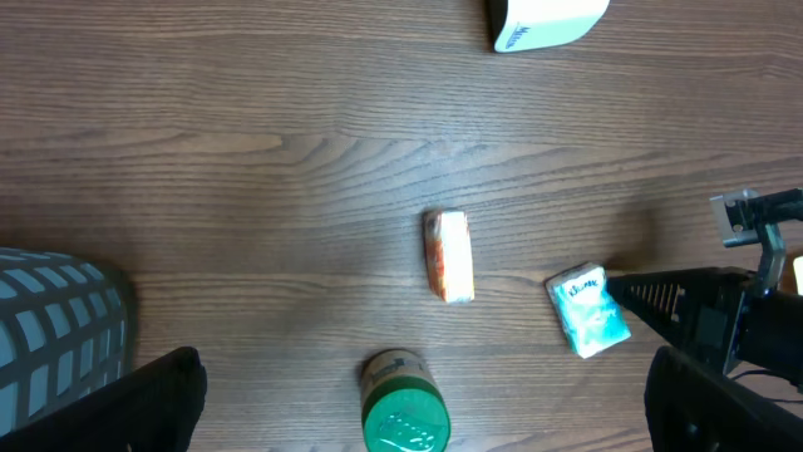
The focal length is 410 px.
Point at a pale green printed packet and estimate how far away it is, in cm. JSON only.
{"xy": [595, 327], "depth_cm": 37.6}
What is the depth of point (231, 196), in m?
0.356
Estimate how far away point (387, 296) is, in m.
0.377
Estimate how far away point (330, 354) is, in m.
0.374
